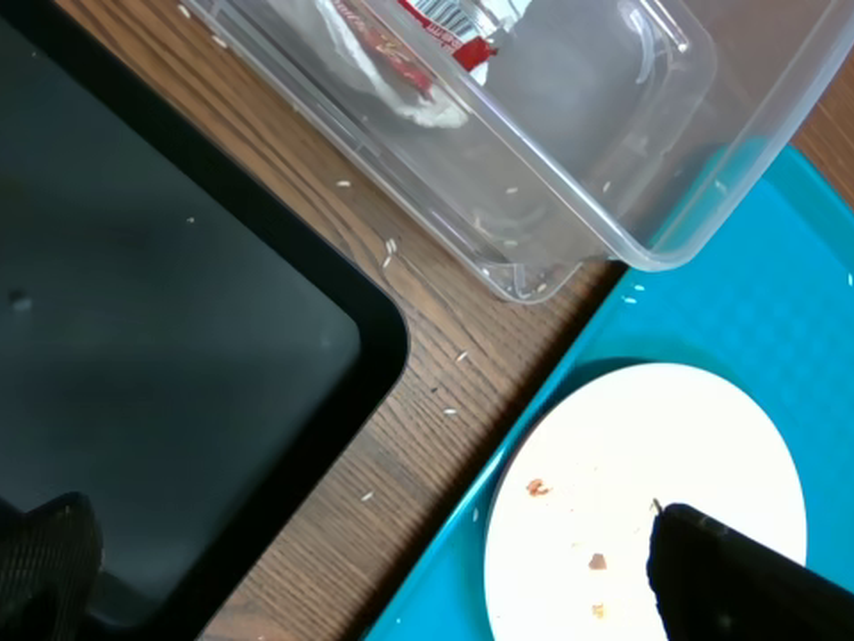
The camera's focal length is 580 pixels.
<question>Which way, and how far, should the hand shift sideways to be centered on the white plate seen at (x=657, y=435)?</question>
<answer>The left-right offset of the white plate seen at (x=657, y=435) with respect to the end effector is 148 mm right.</answer>
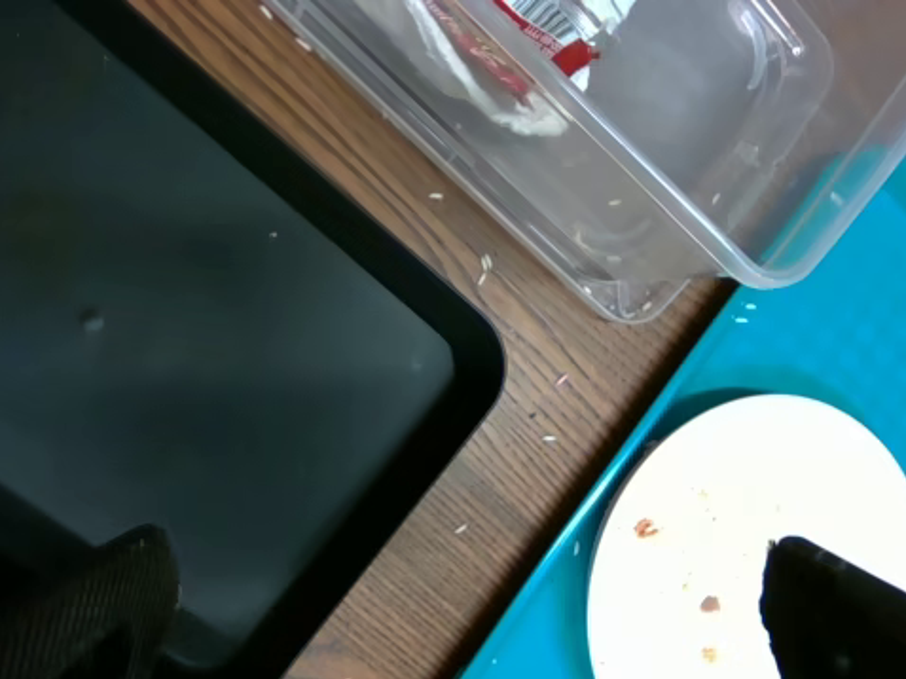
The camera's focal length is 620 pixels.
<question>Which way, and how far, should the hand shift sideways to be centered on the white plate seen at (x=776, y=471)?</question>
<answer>The left-right offset of the white plate seen at (x=776, y=471) with respect to the end effector is 149 mm right.</answer>
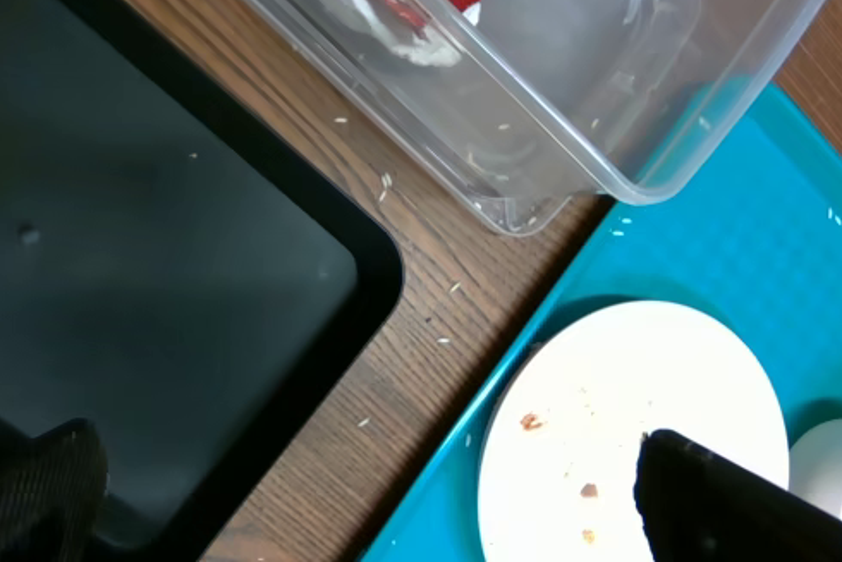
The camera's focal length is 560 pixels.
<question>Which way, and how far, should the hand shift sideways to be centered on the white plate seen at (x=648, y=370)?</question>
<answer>The left-right offset of the white plate seen at (x=648, y=370) with respect to the end effector is 149 mm right.</answer>
